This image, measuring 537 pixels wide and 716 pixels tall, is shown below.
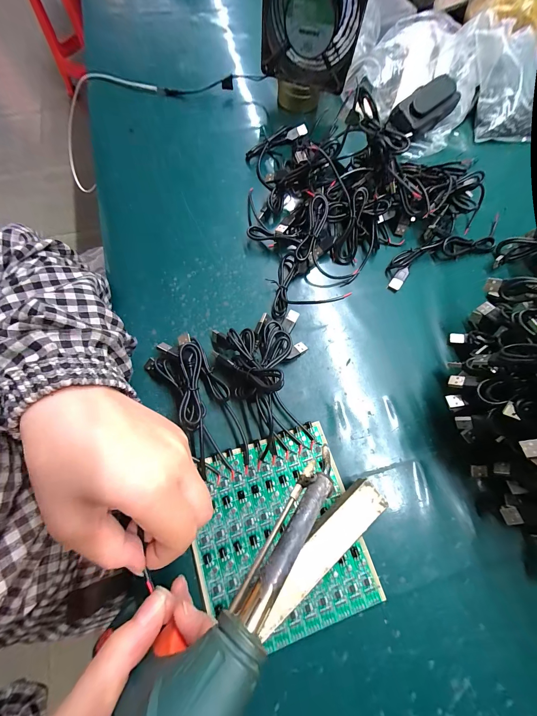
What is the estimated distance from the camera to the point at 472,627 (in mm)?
230

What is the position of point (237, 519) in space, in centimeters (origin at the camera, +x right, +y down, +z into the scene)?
(-2.7, 14.4, 24.1)

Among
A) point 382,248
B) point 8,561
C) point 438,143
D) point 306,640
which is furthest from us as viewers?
point 438,143

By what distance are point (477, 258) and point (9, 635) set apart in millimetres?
649

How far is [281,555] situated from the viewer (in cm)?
14.5

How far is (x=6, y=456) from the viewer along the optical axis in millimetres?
203

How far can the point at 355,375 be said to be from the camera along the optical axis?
0.295 m

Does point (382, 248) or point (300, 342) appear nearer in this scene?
point (300, 342)

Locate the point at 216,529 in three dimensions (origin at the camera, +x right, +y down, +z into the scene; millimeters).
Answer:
(-46, 150, 238)

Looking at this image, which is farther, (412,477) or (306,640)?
(412,477)

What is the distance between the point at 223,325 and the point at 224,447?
0.130 metres

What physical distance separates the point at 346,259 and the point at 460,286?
0.471 ft

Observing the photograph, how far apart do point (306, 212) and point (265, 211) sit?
2.01 inches

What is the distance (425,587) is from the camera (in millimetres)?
236

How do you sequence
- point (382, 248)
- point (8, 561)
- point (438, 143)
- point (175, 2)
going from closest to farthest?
point (8, 561)
point (382, 248)
point (438, 143)
point (175, 2)

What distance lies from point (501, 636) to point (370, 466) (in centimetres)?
16.6

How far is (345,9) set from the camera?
1.058 ft

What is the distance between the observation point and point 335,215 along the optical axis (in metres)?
0.327

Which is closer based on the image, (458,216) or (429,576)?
(429,576)

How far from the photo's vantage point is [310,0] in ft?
1.054

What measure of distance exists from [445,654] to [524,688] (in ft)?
0.212

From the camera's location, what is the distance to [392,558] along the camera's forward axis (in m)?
0.243

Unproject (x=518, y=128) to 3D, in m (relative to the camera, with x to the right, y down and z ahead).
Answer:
(0.371, -0.340, 0.403)
